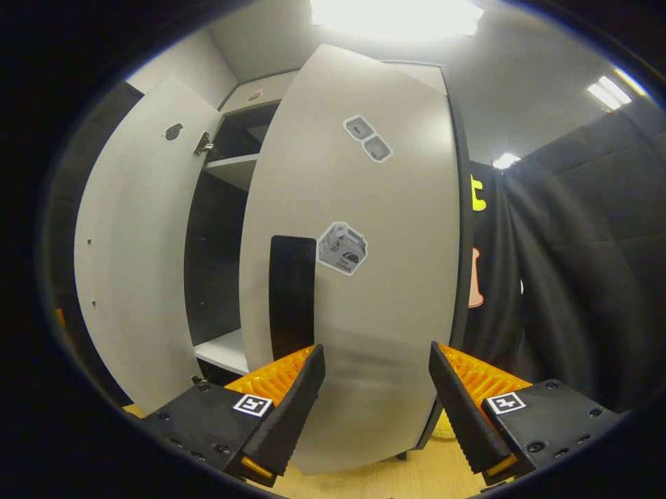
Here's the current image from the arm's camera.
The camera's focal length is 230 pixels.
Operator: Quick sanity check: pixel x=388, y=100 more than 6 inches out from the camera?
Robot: yes
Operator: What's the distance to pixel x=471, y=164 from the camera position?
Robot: approximately 108.6 centimeters
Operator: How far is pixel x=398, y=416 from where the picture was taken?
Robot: approximately 23.1 centimeters
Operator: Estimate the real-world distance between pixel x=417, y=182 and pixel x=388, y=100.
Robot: approximately 17.0 centimeters
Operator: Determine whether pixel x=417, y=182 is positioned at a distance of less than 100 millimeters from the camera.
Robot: no
